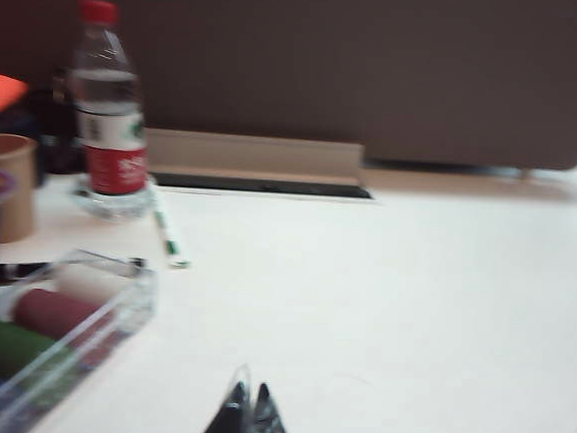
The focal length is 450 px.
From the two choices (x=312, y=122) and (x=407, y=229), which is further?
(x=312, y=122)

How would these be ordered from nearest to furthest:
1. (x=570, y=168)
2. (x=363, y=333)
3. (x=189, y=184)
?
1. (x=363, y=333)
2. (x=189, y=184)
3. (x=570, y=168)

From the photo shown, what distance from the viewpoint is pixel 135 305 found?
1.162 ft

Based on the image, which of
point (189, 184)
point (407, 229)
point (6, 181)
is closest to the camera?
point (6, 181)

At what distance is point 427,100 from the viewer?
0.739 metres

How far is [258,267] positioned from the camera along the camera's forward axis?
46.9 centimetres

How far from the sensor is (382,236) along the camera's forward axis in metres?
0.562

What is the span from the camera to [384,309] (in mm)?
420

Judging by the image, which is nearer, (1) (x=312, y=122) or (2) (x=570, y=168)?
(1) (x=312, y=122)

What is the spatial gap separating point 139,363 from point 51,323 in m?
0.066

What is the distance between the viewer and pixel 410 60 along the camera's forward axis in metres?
0.708

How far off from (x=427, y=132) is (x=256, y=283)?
46.6 cm

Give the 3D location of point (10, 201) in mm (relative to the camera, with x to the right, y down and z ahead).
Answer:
(-276, -14, 458)

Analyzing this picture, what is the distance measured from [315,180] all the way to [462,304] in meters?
0.338

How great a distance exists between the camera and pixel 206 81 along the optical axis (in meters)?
0.704

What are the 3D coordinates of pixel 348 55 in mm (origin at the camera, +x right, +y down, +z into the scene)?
(91, -246, 698)

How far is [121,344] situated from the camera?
347mm

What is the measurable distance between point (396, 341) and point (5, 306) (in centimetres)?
29.9

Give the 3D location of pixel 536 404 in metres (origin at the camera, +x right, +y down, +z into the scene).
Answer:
(0.180, 0.136, 0.328)

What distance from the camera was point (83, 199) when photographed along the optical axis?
1.898 ft

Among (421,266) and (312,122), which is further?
(312,122)

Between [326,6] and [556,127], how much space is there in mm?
446

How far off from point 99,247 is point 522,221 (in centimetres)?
55.5
